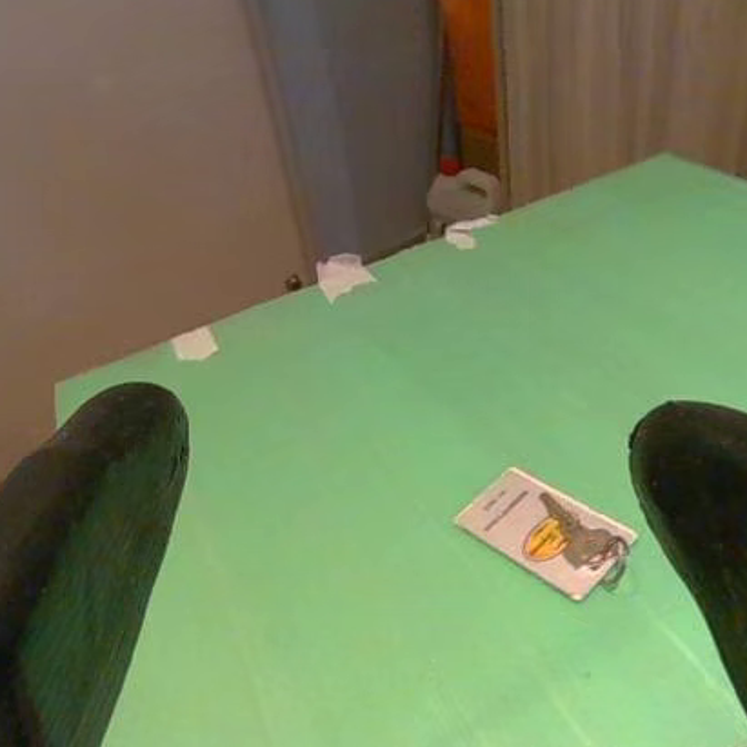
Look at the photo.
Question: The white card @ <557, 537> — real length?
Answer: 77 millimetres.

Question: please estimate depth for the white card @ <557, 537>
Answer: 368 millimetres.

